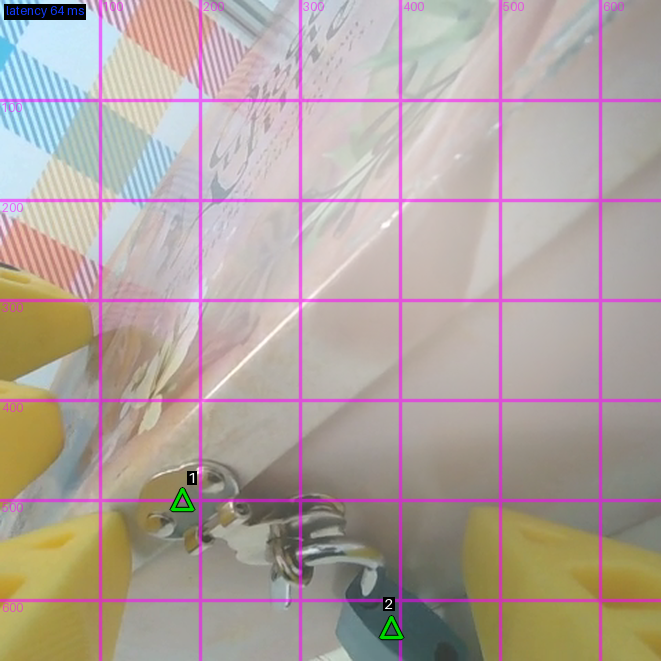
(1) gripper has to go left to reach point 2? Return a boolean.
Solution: false
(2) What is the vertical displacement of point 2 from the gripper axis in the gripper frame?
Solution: down: 1.8 centimetres
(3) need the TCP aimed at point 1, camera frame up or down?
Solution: up
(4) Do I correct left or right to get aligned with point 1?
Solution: left
